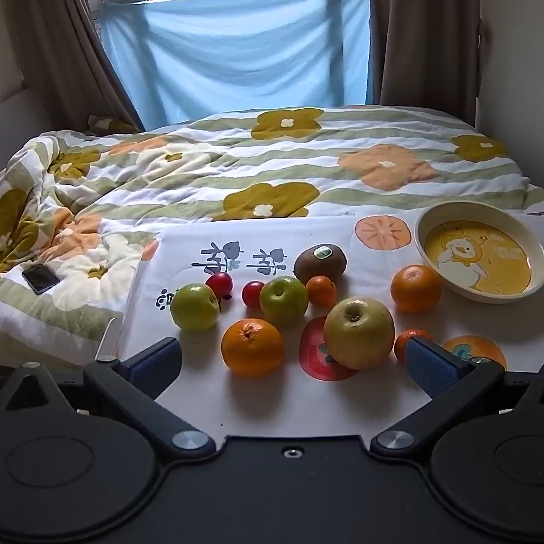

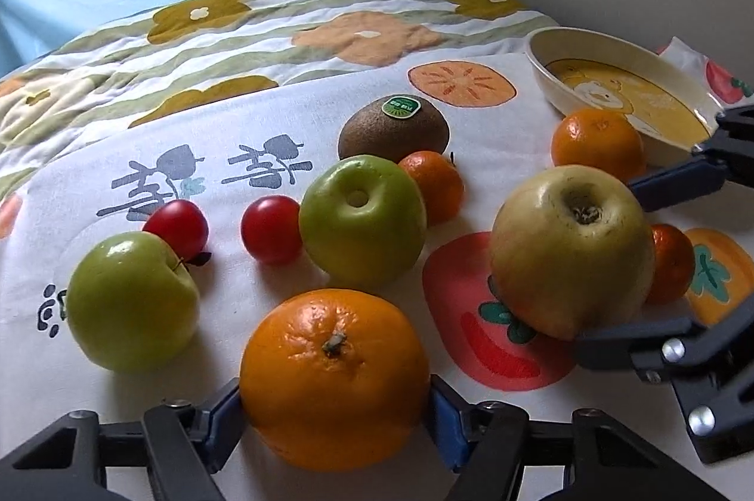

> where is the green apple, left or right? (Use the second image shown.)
Left
